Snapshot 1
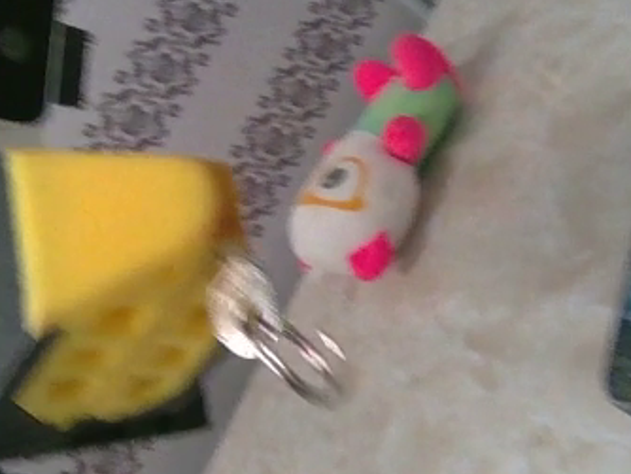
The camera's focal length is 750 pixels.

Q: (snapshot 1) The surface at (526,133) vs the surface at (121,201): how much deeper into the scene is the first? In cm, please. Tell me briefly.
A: Around 39.6 centimeters deeper.
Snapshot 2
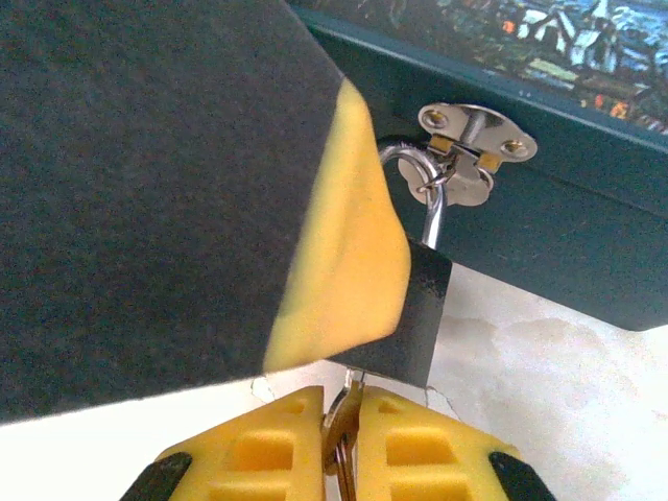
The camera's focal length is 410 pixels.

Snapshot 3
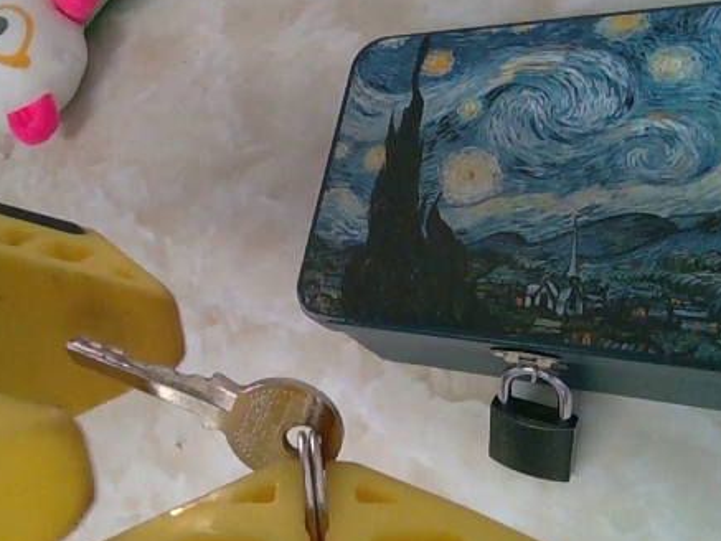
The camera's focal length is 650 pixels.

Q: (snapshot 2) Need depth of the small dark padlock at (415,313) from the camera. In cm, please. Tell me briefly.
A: 8.3 centimeters.
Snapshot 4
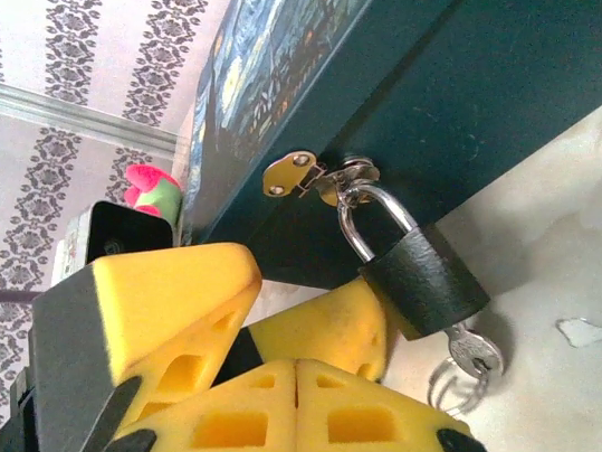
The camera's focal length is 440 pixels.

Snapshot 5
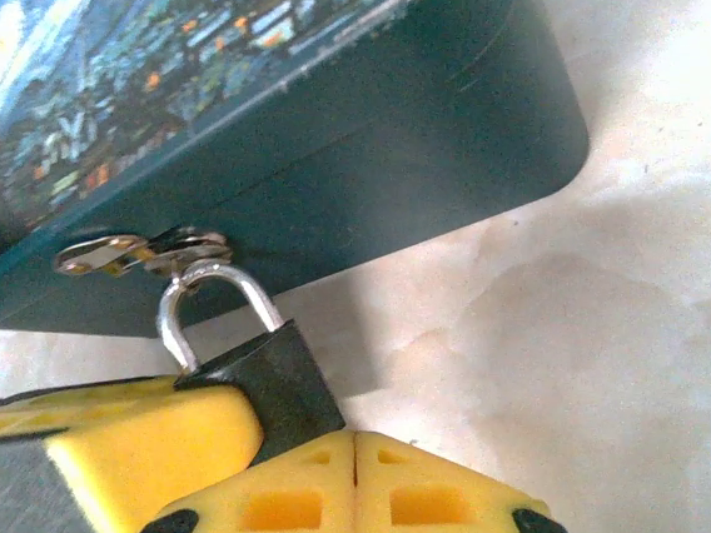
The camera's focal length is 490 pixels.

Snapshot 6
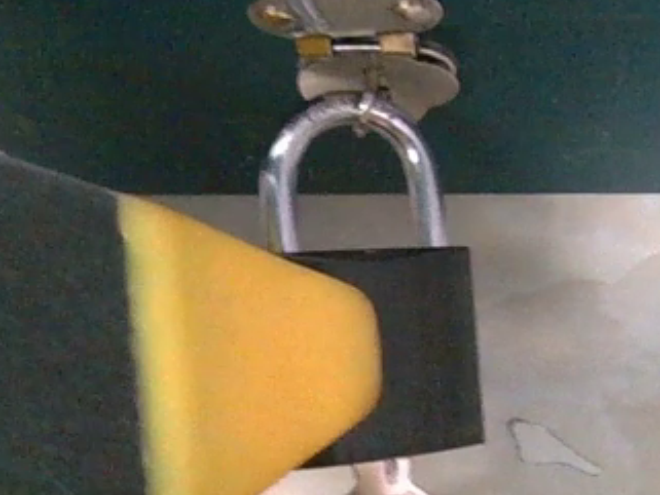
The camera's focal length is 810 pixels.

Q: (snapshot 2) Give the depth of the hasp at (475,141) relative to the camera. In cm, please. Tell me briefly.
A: Looks like 8.2 centimeters.
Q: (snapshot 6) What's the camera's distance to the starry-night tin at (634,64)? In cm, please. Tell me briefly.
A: It's roughly 10.5 centimeters from the lens.
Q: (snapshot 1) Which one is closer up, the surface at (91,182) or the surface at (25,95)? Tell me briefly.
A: The surface at (91,182) is the nearer one.
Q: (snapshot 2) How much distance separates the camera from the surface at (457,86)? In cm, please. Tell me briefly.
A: 7.3 centimeters.
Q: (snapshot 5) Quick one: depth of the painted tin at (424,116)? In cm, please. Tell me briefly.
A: I'd say 7.4 centimeters.
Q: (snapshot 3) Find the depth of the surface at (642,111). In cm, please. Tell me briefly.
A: Approximately 22.6 centimeters.
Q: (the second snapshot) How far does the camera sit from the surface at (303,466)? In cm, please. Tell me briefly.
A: It's roughly 6.1 centimeters from the lens.
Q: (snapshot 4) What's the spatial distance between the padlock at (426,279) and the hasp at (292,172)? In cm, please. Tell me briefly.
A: About 4.7 centimeters, straight-line.
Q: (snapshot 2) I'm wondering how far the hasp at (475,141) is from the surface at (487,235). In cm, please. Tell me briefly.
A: Around 4.1 centimeters.
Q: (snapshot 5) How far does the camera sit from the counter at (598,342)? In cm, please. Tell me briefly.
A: Approximately 10.2 centimeters.
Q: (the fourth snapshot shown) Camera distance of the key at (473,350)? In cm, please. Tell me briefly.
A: The depth is 13.5 centimeters.
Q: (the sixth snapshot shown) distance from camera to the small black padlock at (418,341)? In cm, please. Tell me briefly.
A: It's roughly 10.8 centimeters from the lens.
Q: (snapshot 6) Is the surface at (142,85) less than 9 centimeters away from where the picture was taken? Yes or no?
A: No.
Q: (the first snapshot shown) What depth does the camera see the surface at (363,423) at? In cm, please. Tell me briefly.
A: Approximately 50.4 centimeters.
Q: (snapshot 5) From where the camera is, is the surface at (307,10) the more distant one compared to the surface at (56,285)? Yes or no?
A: No.
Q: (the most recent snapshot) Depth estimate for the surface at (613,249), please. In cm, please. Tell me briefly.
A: That's 14.3 centimeters.
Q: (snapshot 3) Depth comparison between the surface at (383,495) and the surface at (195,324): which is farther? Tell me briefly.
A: The surface at (195,324) is further away.
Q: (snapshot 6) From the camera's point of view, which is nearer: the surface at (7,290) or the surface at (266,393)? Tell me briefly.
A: The closer one is the surface at (7,290).
